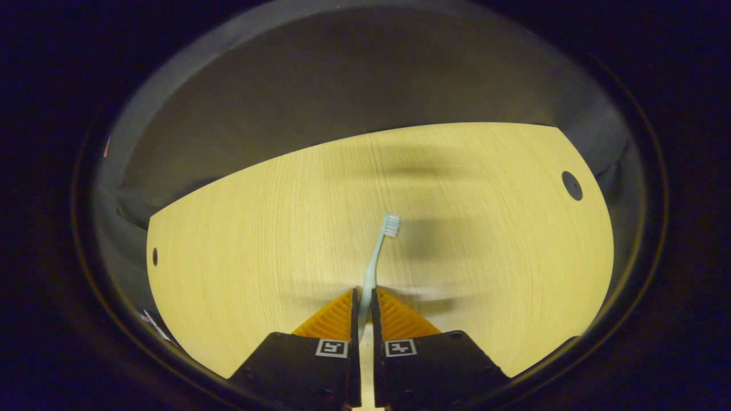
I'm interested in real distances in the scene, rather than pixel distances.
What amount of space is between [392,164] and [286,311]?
0.198m

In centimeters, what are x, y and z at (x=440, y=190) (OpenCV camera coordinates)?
(7.2, -2.2, 17.1)

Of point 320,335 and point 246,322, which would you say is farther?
point 246,322

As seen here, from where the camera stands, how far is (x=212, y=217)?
0.606 ft

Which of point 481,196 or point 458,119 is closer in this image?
point 481,196

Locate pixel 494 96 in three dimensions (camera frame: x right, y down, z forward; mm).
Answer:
(179, -182, 159)

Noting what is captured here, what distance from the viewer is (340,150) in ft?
0.666

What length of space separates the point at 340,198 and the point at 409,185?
0.069 metres

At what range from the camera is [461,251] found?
14.4cm

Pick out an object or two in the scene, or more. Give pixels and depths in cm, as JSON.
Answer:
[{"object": "toothbrush", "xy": [370, 275], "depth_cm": 14.1}]

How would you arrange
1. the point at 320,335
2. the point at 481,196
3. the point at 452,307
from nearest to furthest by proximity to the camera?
the point at 320,335 < the point at 452,307 < the point at 481,196

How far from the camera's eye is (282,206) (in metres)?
0.179

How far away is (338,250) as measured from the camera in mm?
155

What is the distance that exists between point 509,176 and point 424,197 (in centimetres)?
12.2

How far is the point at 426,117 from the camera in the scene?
0.658ft

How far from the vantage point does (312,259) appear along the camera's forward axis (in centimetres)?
15.3

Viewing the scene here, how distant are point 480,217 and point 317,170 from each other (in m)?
0.179

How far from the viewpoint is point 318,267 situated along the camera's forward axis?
0.150 meters
